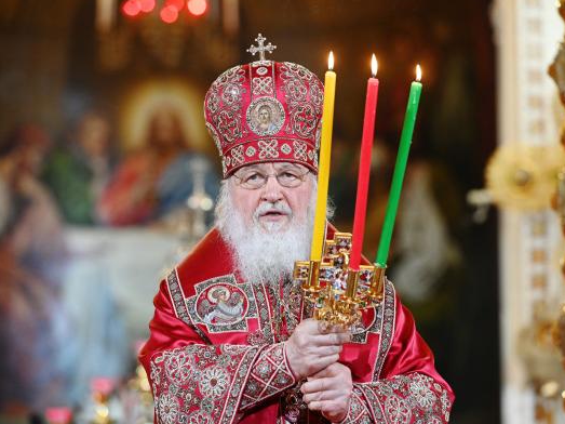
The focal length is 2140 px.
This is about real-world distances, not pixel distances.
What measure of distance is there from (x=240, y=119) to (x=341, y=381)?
1128 mm

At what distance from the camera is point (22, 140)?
65.8 ft

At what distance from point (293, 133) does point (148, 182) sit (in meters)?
14.6

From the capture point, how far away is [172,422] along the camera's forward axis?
5.46 metres

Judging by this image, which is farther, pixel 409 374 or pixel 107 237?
pixel 107 237

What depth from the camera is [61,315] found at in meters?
20.0

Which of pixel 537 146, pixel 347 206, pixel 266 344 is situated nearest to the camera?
pixel 266 344

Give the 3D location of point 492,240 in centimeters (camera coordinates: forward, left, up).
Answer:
(1939, -190, -26)

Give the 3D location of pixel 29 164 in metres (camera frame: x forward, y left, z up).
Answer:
(20.10, 2.38, 0.44)

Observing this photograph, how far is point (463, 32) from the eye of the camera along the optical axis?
1954 cm

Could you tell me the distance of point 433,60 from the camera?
1969 centimetres

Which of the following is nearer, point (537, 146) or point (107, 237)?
point (537, 146)

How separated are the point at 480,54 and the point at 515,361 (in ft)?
9.40

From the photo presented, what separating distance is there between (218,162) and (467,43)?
269cm

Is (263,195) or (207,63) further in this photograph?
(207,63)

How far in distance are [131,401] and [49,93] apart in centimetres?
924

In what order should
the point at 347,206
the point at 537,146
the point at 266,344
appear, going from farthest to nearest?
the point at 347,206 > the point at 537,146 > the point at 266,344

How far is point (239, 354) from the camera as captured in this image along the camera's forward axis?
5469mm

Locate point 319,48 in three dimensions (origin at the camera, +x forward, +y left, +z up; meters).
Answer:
(17.95, -0.31, 1.38)

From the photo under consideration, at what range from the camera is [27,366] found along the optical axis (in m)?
19.8

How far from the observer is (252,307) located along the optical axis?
5.87 meters

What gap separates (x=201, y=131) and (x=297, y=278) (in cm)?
1612

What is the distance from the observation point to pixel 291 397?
5.81m
